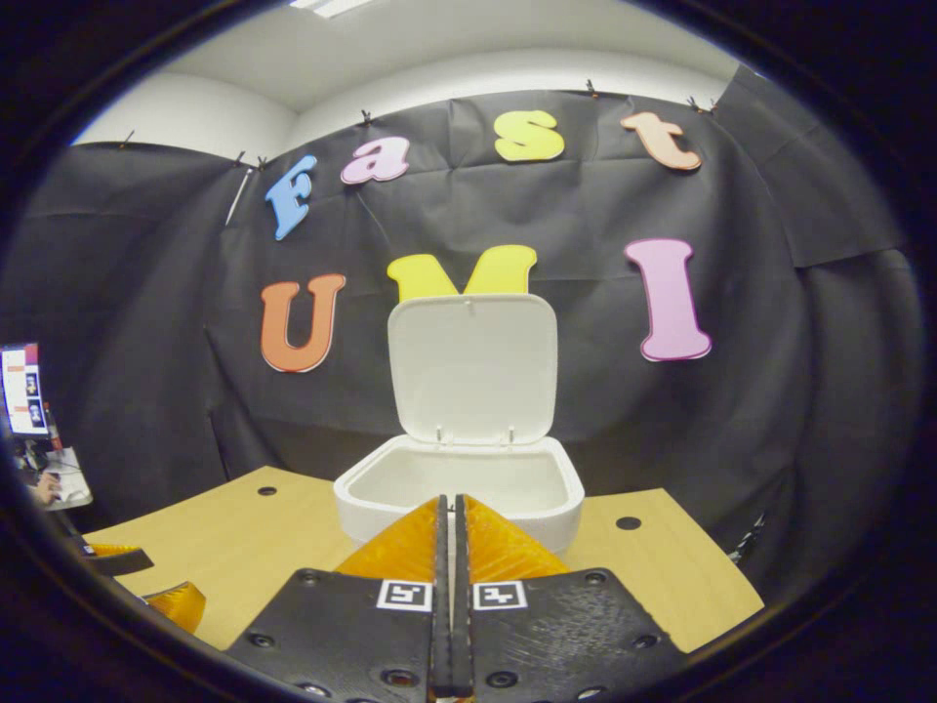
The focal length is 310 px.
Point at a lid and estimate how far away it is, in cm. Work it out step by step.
Position in the image: (472, 343)
Edges: (391, 372), (556, 367)
Size in pixels = sqrt((556 - 391)**2 + (372 - 367)**2) = 165 px
Real size ~ 19.6 cm
Distance from the camera = focal length * real size / size in pixels = 310 * 19.6 / 165 = 36.8 cm
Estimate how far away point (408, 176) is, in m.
0.726
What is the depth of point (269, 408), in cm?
79.4
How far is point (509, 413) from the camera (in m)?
0.364
